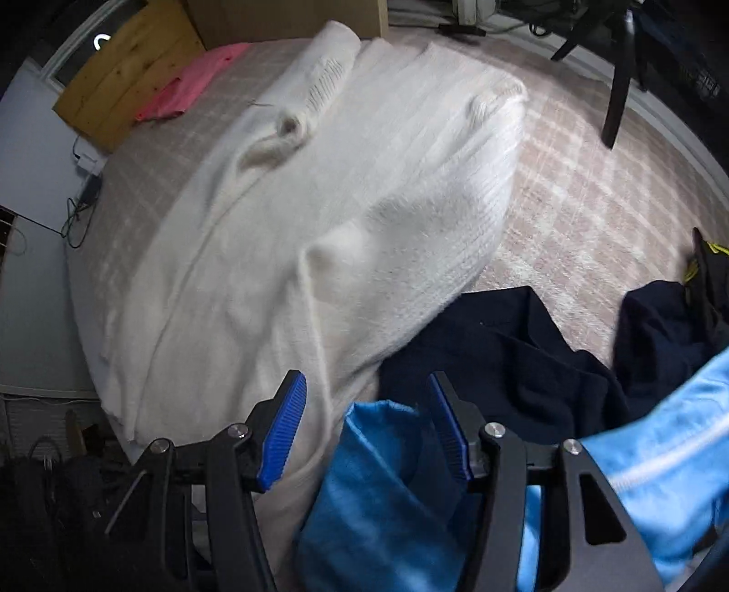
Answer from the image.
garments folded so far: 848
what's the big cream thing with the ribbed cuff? a knitted sweater
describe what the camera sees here A two-jawed gripper with blue pads is over a pile of clothes, including a cream knit, dark navy fabric and bright blue fabric, on a pink and white checked surface.
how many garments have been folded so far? 848 garments have been folded so far.
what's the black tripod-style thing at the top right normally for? holding up equipment
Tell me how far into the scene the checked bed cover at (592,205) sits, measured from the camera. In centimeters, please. Roughly 15.9 cm from the viewpoint.
